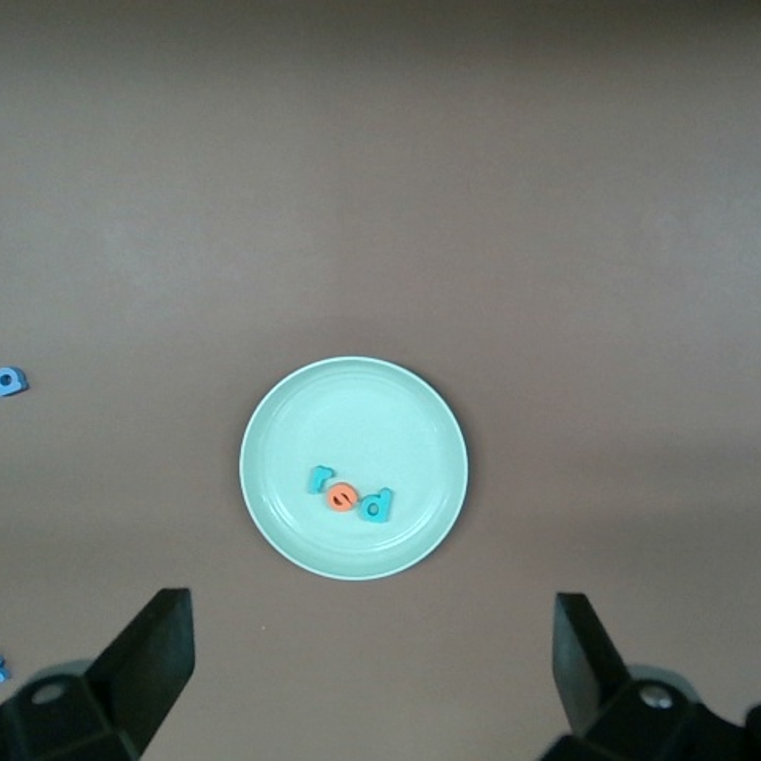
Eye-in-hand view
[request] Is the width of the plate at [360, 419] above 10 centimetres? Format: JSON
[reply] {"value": true}
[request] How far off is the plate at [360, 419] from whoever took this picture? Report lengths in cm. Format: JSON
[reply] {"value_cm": 54.9}
